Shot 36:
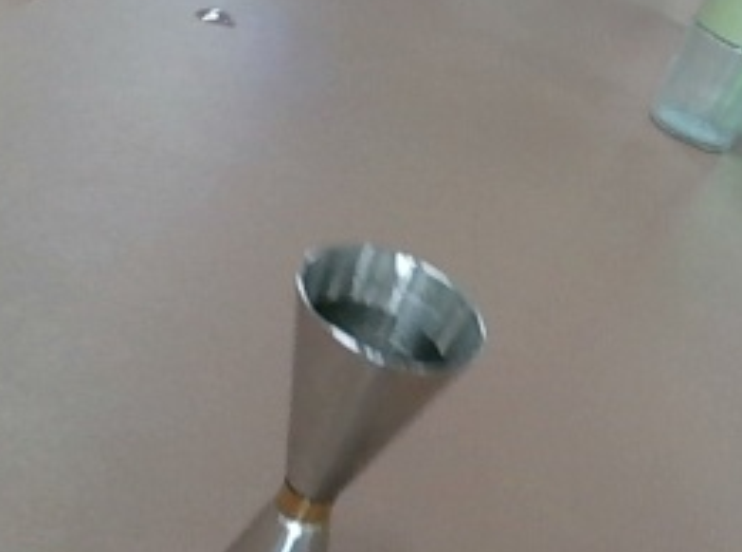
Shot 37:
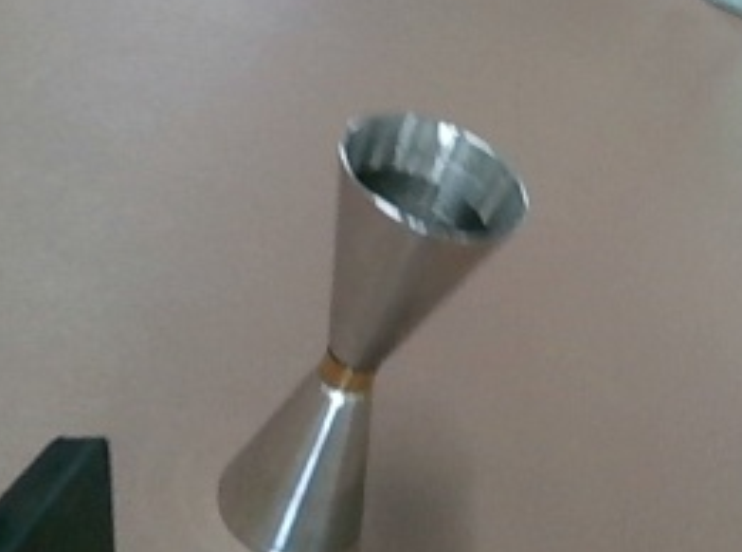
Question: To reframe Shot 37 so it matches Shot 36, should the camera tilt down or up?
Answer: up

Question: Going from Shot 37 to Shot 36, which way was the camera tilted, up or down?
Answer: up

